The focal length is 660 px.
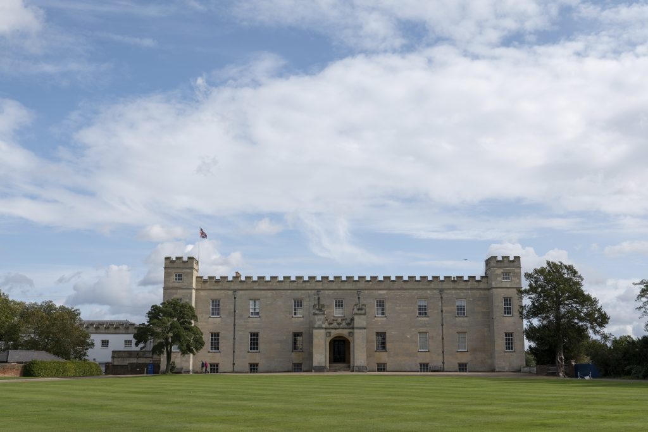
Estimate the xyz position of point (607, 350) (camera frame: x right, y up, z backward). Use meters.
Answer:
(20.13, -9.51, -46.50)

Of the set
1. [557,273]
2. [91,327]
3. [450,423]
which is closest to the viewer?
[450,423]

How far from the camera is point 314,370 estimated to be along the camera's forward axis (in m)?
59.7

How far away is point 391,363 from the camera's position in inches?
2495

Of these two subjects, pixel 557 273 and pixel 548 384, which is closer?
pixel 548 384

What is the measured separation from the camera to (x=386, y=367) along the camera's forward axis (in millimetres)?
63281

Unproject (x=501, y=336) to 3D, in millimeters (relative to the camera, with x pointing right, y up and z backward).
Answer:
(16901, -11508, -62438)

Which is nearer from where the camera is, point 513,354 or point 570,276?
point 570,276

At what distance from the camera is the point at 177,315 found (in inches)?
2151

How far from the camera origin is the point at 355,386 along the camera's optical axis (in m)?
31.8

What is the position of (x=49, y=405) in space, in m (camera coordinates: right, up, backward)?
(-8.77, -6.05, -20.97)

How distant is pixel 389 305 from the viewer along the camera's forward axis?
64688 mm

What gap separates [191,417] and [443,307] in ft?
164

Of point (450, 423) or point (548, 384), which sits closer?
point (450, 423)

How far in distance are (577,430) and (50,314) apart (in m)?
64.3

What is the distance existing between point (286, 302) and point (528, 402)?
148 ft

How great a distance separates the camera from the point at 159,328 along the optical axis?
52156mm

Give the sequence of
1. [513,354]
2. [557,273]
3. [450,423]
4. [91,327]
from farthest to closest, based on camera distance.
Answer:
[91,327], [513,354], [557,273], [450,423]

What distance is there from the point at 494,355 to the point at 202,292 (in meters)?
28.9

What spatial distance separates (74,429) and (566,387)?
23367 millimetres

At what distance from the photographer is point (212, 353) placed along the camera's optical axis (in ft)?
210

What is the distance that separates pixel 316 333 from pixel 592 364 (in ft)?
78.4

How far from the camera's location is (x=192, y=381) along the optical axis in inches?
1494
